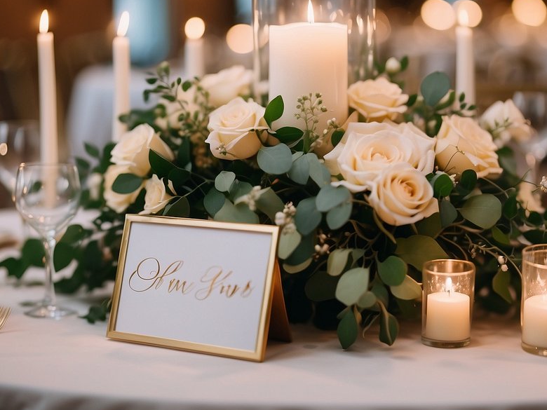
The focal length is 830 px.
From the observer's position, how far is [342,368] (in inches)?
39.0

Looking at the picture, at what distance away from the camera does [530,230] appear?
47.4 inches

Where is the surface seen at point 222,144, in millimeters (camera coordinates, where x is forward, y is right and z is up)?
(1112, -68, 80)

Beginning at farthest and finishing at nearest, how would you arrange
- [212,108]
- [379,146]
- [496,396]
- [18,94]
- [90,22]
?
1. [90,22]
2. [18,94]
3. [212,108]
4. [379,146]
5. [496,396]

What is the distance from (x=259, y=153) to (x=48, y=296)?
1.36ft

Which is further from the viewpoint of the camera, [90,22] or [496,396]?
[90,22]

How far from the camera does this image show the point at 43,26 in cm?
145

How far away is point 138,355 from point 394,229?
370mm

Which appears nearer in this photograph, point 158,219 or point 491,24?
point 158,219

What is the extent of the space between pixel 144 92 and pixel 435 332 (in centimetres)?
60

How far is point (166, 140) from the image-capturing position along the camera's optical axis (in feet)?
4.17

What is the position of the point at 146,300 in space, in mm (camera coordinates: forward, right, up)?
(1092, -165, -124)

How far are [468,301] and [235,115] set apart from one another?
1.28 ft

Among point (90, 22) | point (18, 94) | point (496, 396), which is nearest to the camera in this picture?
point (496, 396)

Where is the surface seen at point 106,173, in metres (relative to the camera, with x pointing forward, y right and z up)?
(1.32, -0.26, 0.05)

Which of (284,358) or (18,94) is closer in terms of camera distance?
(284,358)

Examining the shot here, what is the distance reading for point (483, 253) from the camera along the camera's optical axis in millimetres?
1218

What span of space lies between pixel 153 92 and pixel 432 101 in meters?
0.43

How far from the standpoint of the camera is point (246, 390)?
0.91 m

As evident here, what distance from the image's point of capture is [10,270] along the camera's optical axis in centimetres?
139

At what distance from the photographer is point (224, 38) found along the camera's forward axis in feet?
30.9

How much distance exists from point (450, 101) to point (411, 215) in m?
0.36

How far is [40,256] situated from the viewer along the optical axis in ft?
4.45
